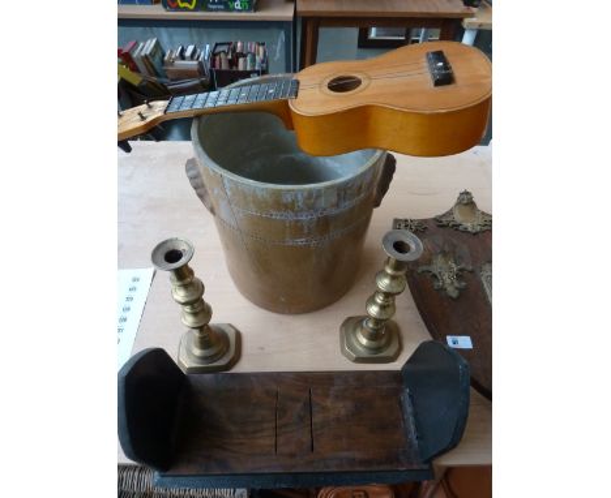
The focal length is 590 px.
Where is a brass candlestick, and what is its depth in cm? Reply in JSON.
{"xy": [196, 313], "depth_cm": 78.8}
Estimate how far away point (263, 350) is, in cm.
88.0
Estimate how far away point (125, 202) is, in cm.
108.1
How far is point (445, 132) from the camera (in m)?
0.716
